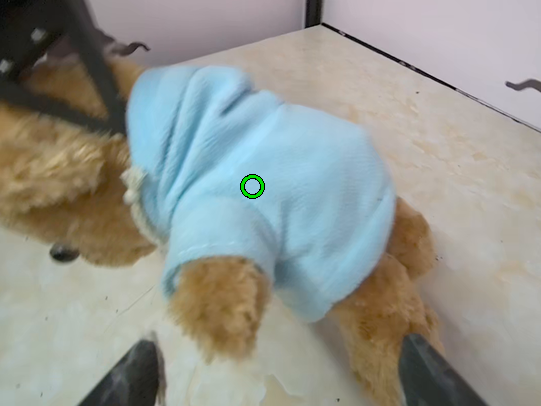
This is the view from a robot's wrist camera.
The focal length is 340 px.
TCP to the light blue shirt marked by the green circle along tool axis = 82 millimetres.
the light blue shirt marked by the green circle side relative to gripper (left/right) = Left.
